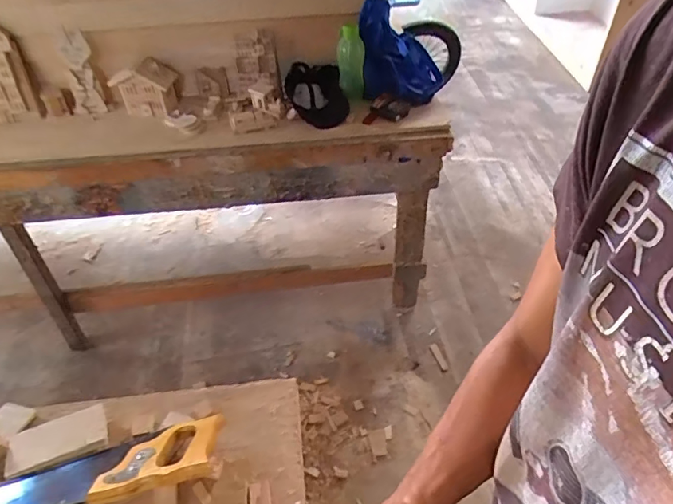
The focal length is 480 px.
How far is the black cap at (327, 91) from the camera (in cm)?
133.7
